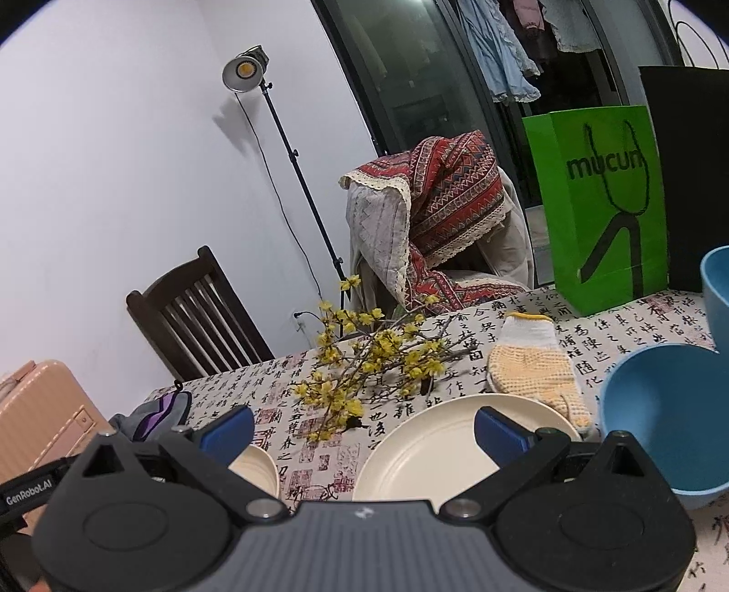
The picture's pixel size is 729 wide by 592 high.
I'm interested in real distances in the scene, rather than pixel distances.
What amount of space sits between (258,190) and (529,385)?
166.7 cm

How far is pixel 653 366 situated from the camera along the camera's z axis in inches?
8.55

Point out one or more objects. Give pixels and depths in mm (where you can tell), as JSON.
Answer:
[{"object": "knit glove", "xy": [533, 369], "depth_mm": 346}, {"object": "yellow-flowered branch", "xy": [372, 359], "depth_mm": 425}, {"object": "black bag", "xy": [693, 173]}, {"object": "green bag", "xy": [596, 204], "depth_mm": 332}]

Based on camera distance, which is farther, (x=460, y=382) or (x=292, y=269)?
(x=292, y=269)

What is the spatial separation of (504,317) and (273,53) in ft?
5.824

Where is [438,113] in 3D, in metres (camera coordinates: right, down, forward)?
(0.406, -1.205, 1.588)

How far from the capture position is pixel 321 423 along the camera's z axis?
42.8 cm

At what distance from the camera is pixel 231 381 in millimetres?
629

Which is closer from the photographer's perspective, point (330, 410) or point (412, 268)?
point (330, 410)

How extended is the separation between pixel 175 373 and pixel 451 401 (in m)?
0.804

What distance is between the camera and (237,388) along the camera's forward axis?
0.596 m

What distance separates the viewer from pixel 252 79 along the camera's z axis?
115.9cm

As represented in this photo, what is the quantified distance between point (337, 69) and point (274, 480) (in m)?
1.886

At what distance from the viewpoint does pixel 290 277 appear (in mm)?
1721

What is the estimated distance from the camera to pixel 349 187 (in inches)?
39.55

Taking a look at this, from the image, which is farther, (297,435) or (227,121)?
(227,121)

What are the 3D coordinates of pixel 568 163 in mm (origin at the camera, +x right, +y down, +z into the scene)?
(242, -198, 317)

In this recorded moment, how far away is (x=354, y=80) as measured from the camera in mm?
1476
